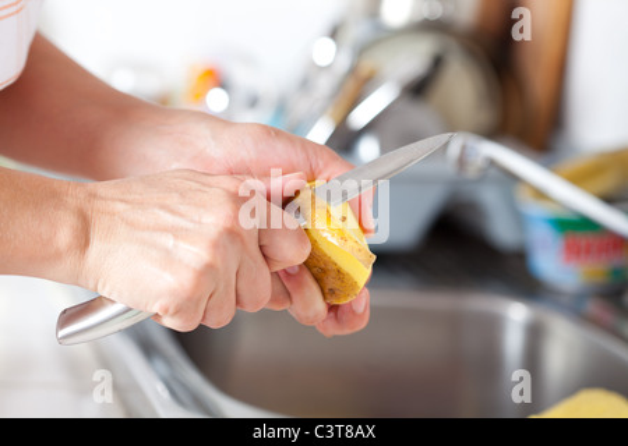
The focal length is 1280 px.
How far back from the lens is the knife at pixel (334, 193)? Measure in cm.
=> 61.6
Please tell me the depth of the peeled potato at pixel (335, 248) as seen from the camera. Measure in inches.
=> 24.7
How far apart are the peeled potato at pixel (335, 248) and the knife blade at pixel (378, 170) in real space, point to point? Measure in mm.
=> 46
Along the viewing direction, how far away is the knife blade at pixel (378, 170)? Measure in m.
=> 0.611
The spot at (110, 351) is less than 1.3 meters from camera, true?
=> yes
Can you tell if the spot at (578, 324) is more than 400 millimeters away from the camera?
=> yes
